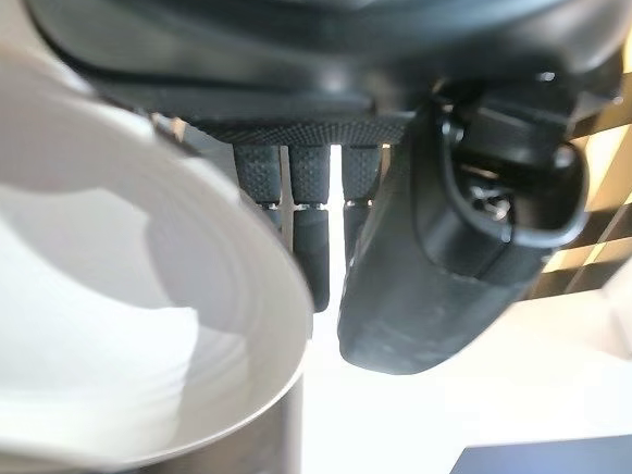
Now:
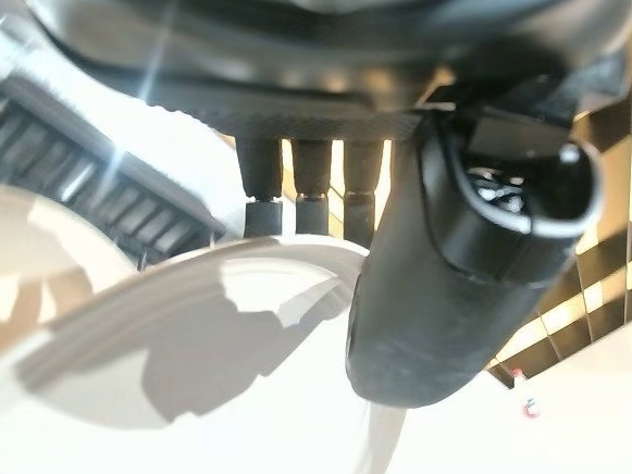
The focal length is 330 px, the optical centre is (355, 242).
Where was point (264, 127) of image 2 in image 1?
on the gripper
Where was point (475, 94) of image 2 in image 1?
on the gripper
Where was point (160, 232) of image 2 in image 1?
hidden
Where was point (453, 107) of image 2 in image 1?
on the gripper
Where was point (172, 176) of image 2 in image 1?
out of view
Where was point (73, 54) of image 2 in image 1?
on the gripper
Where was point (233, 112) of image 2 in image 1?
on the gripper
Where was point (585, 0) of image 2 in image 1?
on the gripper
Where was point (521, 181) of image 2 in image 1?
on the gripper
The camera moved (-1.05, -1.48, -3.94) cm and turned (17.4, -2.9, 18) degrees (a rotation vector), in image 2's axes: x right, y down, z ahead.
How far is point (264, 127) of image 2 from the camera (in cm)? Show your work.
In image 1: it moves with the camera, so can't triangulate
Depth by eye ≈ 7.6 cm
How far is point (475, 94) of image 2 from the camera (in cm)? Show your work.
In image 1: it moves with the camera, so can't triangulate
Depth by eye ≈ 5.0 cm
